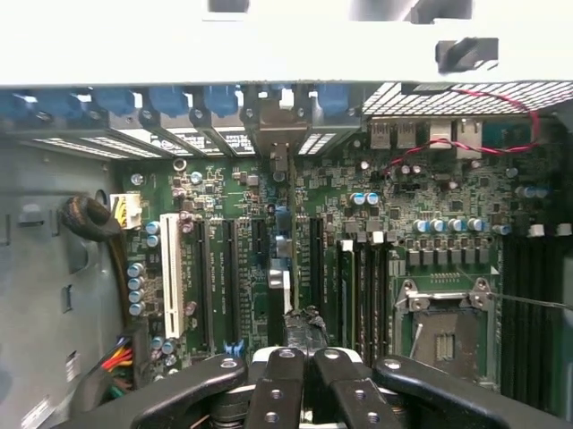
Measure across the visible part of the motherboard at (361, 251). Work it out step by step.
True span ≈ 27.4 cm
Edge pixels: (128, 243), (502, 256)
Span in the image = √((502 − 128)² + (256 − 243)²) = 374 px
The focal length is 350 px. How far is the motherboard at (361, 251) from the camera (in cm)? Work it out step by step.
Distance from the camera = focal length × true span / span in the image = 350 × 27.4 / 374 = 25.6 cm
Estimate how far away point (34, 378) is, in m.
0.165
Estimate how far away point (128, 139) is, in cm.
17.0
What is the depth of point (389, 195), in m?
0.255
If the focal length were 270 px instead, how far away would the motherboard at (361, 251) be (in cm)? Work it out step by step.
Distance from the camera = focal length × true span / span in the image = 270 × 27.4 / 374 = 19.8 cm
